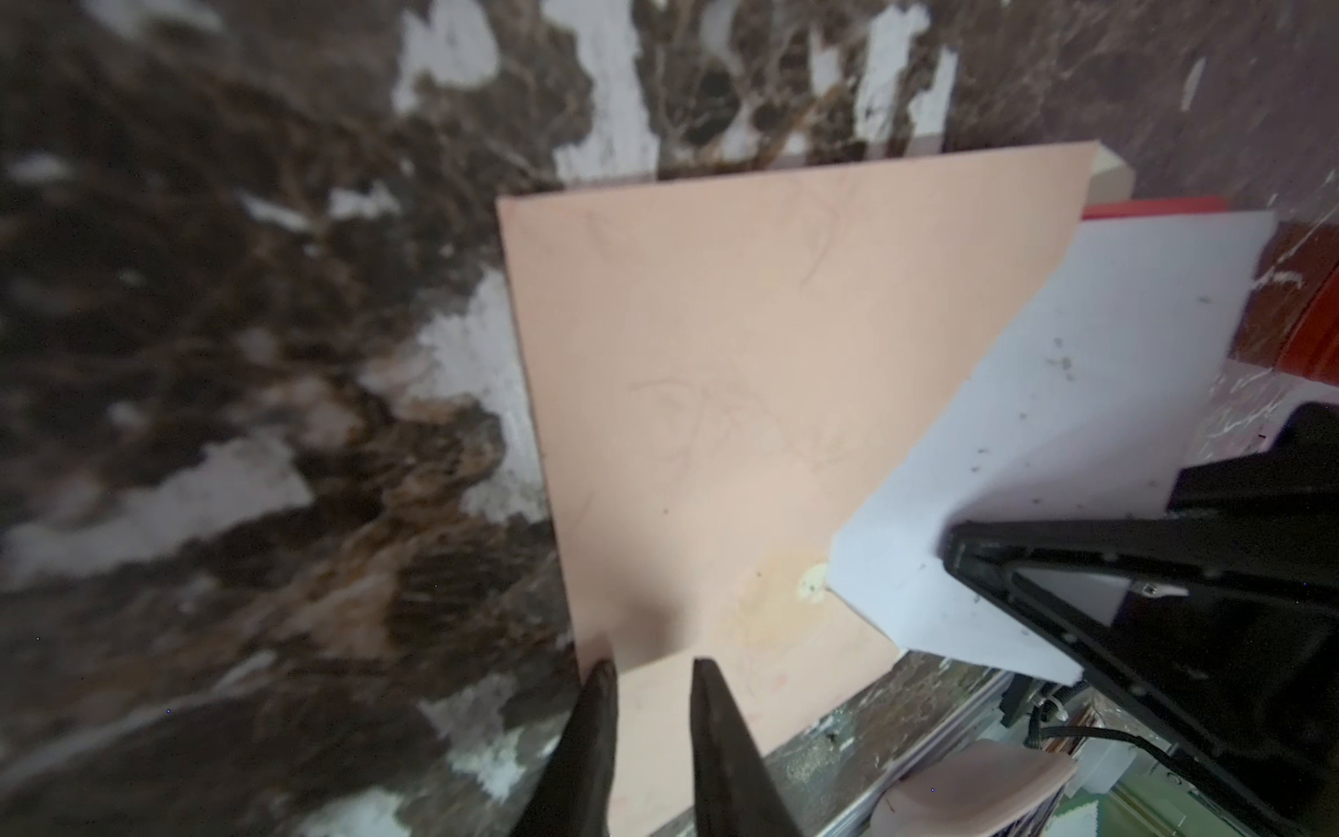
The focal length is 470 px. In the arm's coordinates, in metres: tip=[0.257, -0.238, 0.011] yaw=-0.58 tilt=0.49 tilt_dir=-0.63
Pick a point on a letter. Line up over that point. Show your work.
Letter: pixel (1086, 434)
Spot straight below the gripper: (636, 667)
Gap right in the picture ~ 0.108 m
Gap up in the picture ~ 0.035 m
Picture right, in the arm's axes = (cos(yaw), sin(yaw)) = (cos(-0.58), sin(-0.58)) = (0.836, -0.548)
Picture up, in the arm's axes = (-sin(yaw), cos(yaw)) = (0.548, 0.836)
Move = gap right * picture right + gap up * picture up = 0.108 * (0.836, -0.548) + 0.035 * (0.548, 0.836) = (0.109, -0.030) m
Goal = tip + move = (0.257, -0.238) + (0.109, -0.030) = (0.366, -0.268) m
Distance to move = sqrt(0.109**2 + (-0.030)**2) = 0.113 m
Lined up already (within 0.02 m)? 0.113 >= 0.02, so no
